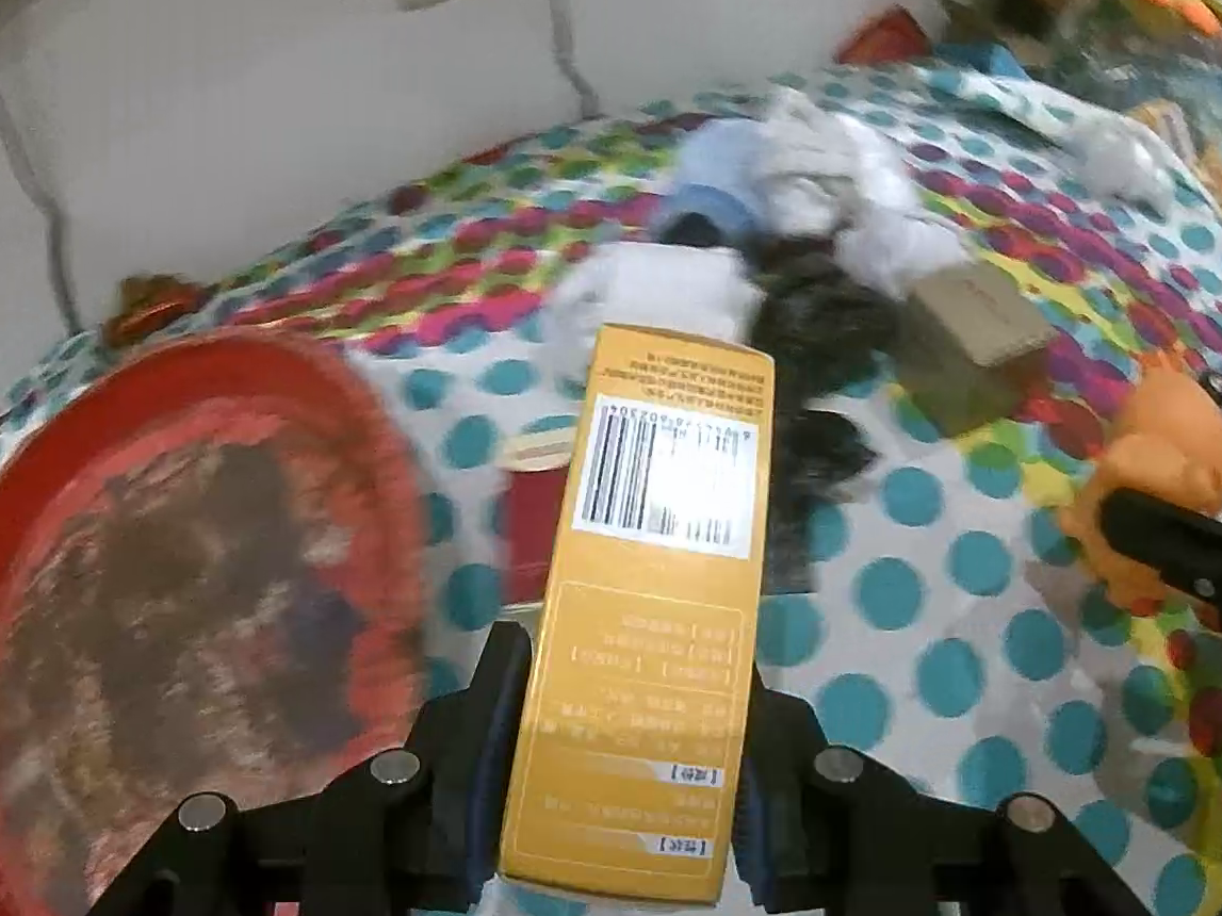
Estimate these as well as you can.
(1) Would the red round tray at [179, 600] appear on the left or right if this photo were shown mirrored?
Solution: Right
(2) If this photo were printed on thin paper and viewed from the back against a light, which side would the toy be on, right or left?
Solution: Left
